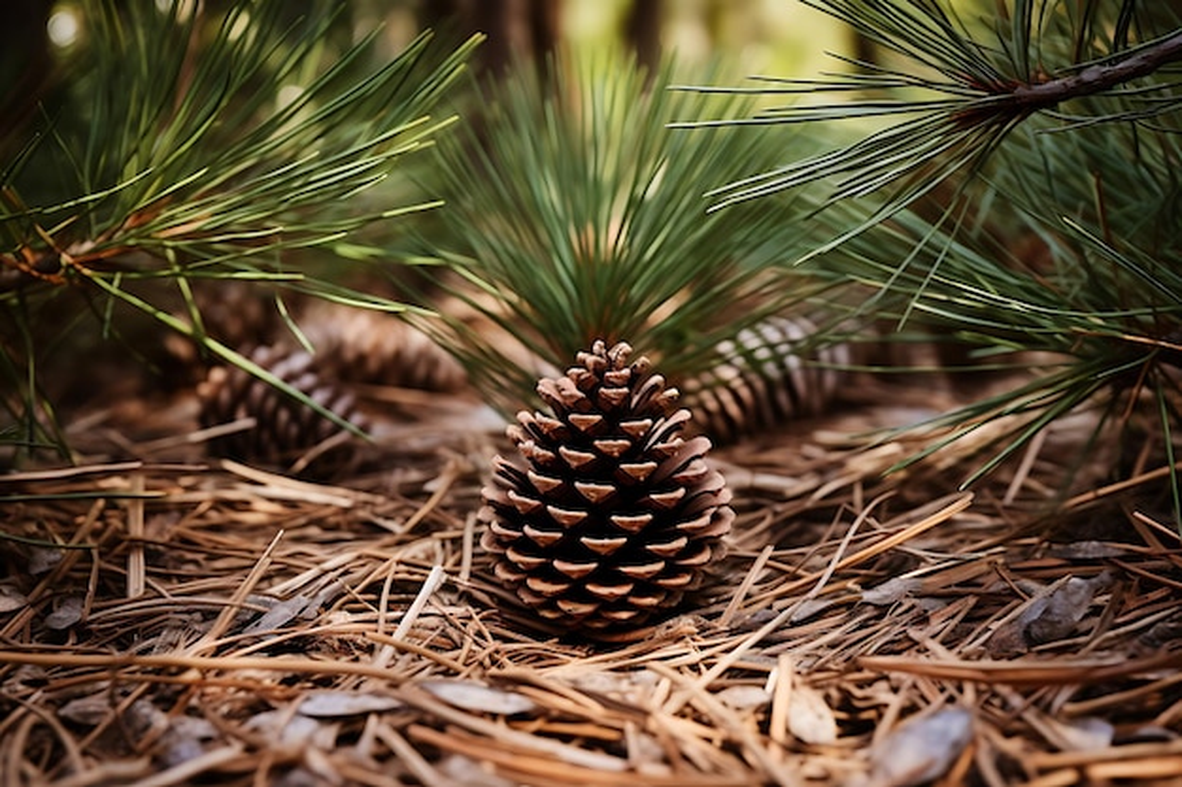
Going by depth from the camera, is the small pine cone at x=605, y=501 the nearer one relative to the pine tree sprig at x=601, y=227?
yes
Going by depth from the camera, is the spot at pixel x=21, y=234 the nearer one relative to the dead leaf at x=480, y=697?
no
Distance of the spot at pixel x=1101, y=578 from the lens, in cm?
39.3 centimetres
How far is the spot at pixel x=963, y=586 from me, looking through this camera, in cm?
40.8 centimetres
How far is the spot at pixel x=0, y=676 from where the picture was taken, in cm?
36.9 centimetres
How far is the pine tree sprig at x=601, y=227 away from the small pine cone at x=605, y=501, in cm?
10.8 centimetres
